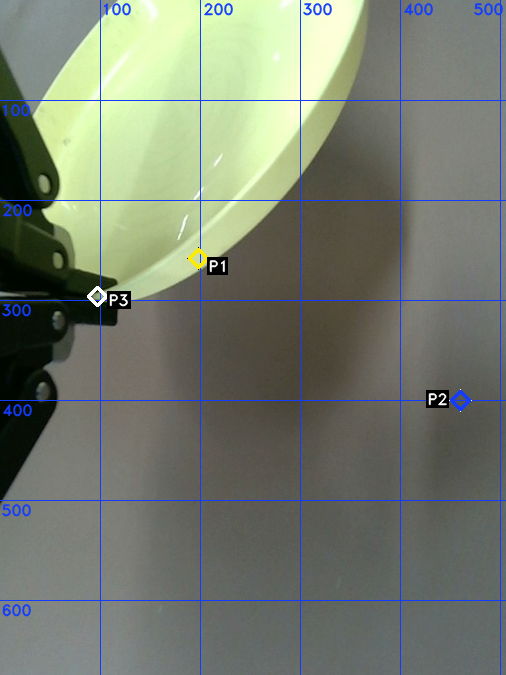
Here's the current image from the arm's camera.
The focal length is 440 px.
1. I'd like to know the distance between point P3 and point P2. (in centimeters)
18.6 centimeters.
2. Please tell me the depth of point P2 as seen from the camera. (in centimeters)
22.7 centimeters.
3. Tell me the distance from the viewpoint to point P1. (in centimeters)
13.3 centimeters.
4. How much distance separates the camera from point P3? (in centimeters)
14.2 centimeters.
